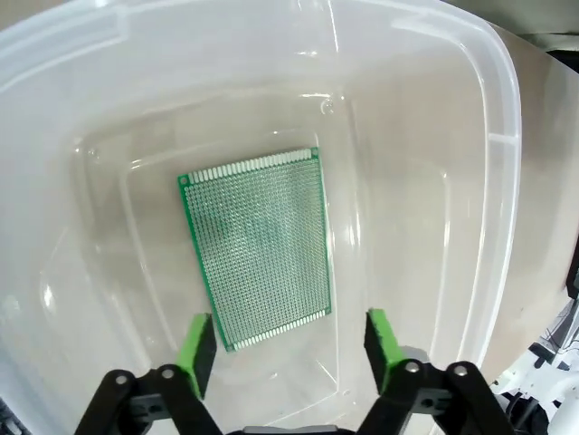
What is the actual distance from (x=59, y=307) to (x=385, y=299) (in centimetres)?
23.7

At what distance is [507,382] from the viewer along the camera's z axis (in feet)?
2.433

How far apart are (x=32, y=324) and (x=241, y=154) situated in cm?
16.0

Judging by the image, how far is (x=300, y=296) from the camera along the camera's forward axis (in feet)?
0.704

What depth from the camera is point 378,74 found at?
0.626 ft

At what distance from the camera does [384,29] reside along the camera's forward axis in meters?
0.184

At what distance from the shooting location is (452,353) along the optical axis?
359mm

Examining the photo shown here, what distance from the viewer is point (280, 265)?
201 millimetres

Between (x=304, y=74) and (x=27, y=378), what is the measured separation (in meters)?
0.259

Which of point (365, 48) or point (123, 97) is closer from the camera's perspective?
point (123, 97)

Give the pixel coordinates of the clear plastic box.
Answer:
[507,118]

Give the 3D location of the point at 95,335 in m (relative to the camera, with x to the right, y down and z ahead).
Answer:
(-0.115, 0.068, 0.161)

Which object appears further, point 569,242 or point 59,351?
point 569,242

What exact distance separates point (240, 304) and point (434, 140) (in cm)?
18.6

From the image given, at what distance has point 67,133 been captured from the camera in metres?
0.126

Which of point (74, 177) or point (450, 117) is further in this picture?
point (450, 117)

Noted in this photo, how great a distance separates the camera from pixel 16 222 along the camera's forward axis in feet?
0.412

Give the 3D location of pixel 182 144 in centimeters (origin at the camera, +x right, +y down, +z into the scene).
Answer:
(-5.4, -3.9, 15.5)
